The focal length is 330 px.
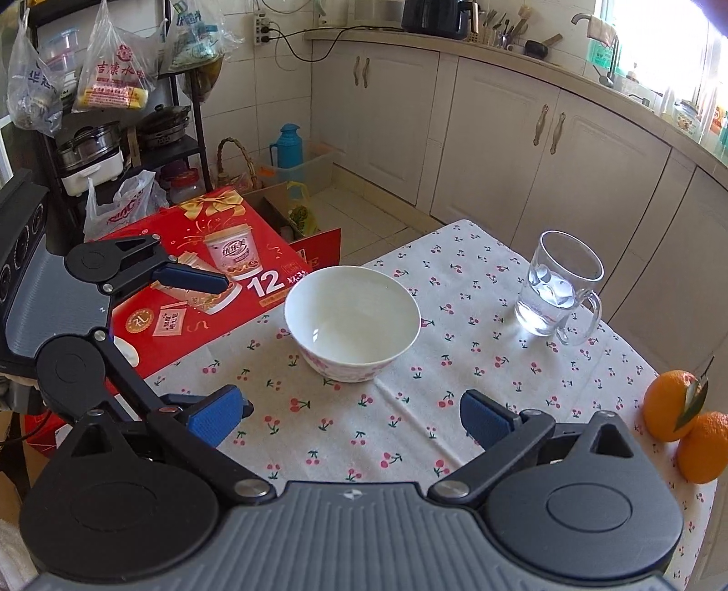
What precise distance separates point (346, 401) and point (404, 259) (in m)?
0.203

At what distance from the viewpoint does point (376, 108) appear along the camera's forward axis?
1.276 metres

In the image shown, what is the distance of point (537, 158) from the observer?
0.876 metres

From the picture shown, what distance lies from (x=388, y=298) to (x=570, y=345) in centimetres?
22.9

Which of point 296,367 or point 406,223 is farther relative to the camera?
point 406,223

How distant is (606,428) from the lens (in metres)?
0.074

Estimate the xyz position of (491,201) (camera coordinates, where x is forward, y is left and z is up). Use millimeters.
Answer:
(1101, -501, 400)

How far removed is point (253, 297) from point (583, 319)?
418 millimetres

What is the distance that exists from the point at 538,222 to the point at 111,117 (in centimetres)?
165.8

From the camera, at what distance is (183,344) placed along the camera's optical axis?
337mm

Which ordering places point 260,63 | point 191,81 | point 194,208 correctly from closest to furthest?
point 194,208, point 191,81, point 260,63

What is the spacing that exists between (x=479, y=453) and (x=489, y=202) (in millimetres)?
1071

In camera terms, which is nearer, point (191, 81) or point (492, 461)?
point (492, 461)

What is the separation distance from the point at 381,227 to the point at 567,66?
45.19 inches

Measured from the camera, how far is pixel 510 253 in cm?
44.3

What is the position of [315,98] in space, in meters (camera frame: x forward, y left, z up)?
(1.522, 0.192, 1.125)

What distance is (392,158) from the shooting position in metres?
1.366

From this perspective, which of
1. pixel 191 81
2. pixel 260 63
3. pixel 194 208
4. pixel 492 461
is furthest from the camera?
pixel 260 63

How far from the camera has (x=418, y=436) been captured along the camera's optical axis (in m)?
0.262

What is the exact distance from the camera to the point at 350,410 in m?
0.275

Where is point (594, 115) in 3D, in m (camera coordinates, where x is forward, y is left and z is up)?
(0.650, -0.684, 0.557)

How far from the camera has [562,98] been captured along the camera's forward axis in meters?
0.699

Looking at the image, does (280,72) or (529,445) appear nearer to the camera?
(529,445)
